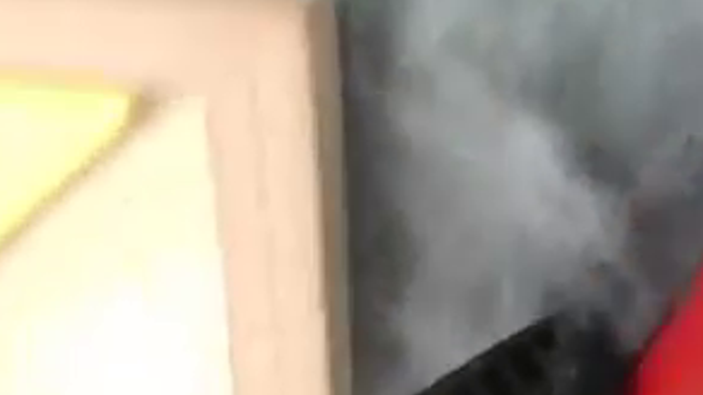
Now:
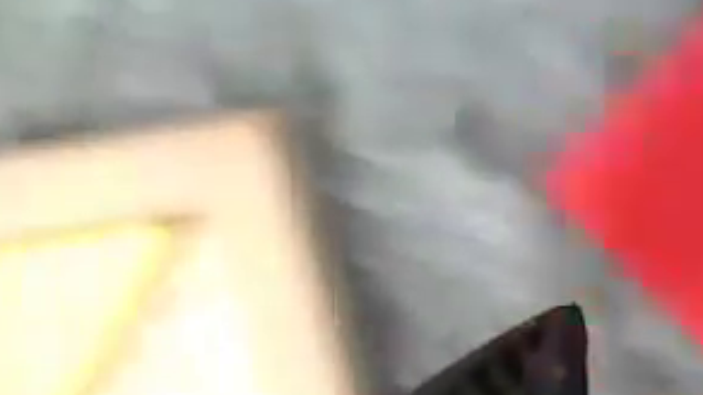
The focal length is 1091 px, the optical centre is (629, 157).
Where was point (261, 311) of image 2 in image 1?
[241, 238]
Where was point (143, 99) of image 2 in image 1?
out of view
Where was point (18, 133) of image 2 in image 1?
out of view
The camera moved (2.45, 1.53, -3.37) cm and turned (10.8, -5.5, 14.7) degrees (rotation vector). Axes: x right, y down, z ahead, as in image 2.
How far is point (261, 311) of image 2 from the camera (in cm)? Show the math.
Same point in image 1: (241, 238)
Lens distortion: small
With the camera's turn undone = (241, 238) rotated by (-10.8, 5.5, -14.7) degrees = (401, 528)
Disparity in y = 528 - 311 = 217 px
Pixels from centre = 528 - 157 = 371 px
Depth = (focal length × move down - pixels from centre × move ahead) / disparity = (1091 × 1.53 - 371 × (-3.37)) / 217 = (1669.23 - (-1250.27)) / 217 = 2919.5 / 217 = 13.5 cm
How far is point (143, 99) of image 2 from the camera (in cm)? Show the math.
Same point in image 1: out of view, so can't triangulate
Depth by eye ≈ 13.9 cm
